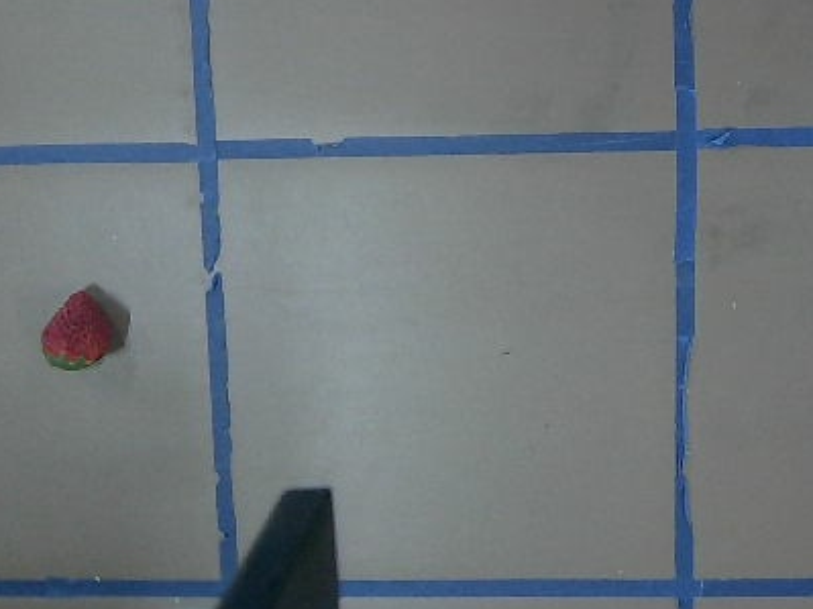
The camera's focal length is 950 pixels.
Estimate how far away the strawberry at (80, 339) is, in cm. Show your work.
Real size ≈ 3.0 cm
Edge pixels: (55, 315), (99, 358)
Size in pixels = sqrt((99 - 55)^2 + (358 - 315)^2) = 62 px
Distance = focal length * real size / size in pixels = 950 * 3.0 / 62 = 46.0 cm
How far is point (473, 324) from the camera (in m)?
0.487
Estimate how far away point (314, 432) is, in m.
0.495
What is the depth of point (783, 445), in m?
0.488
